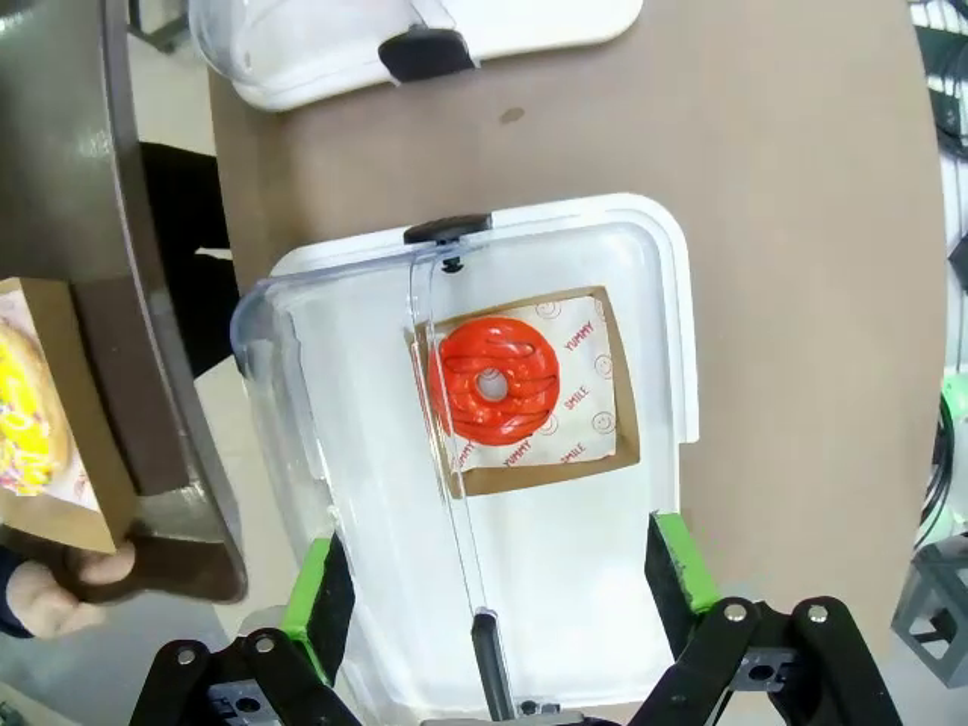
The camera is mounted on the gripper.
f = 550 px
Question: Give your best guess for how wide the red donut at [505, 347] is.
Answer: roughly 0.090 metres

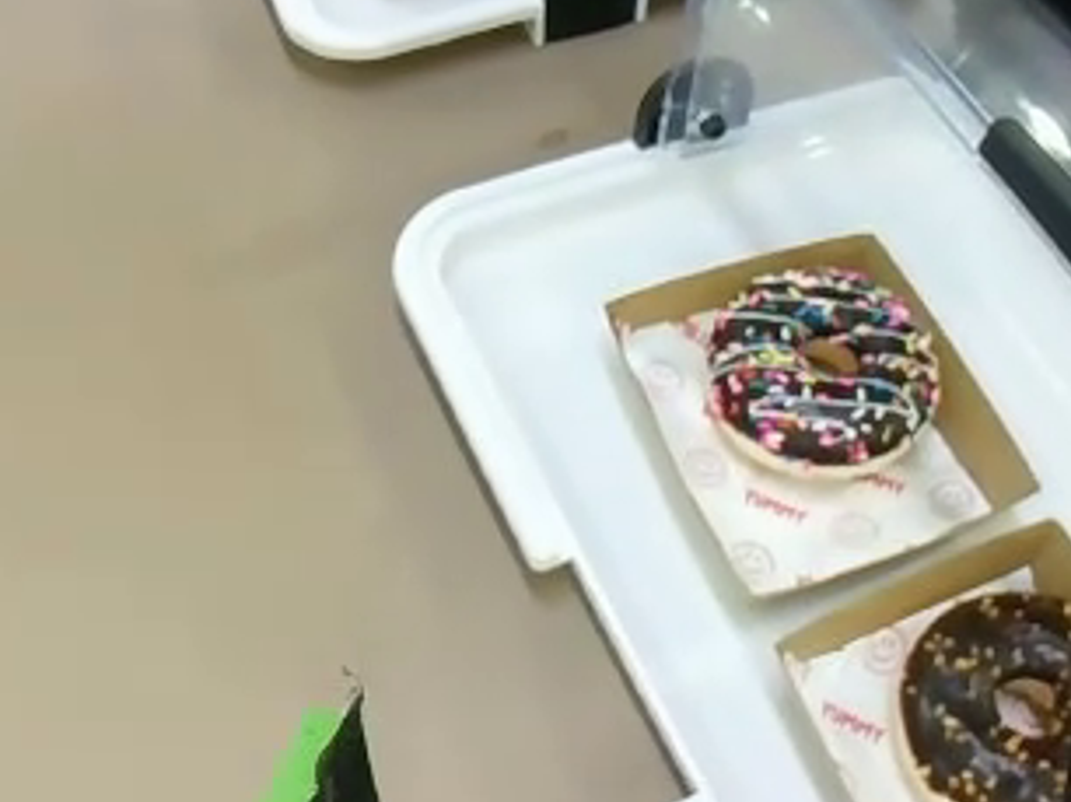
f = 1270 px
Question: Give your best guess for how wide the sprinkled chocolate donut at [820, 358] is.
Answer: roughly 0.091 metres

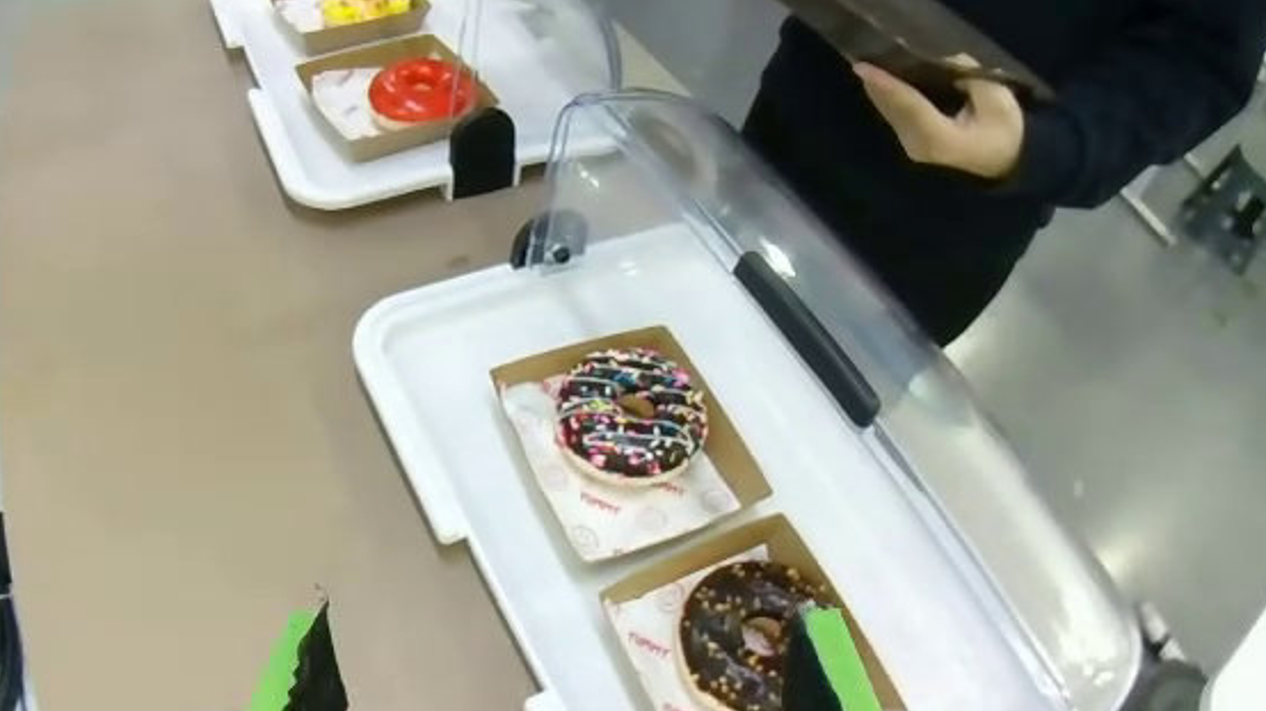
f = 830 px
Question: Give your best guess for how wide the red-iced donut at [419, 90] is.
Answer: roughly 0.093 metres

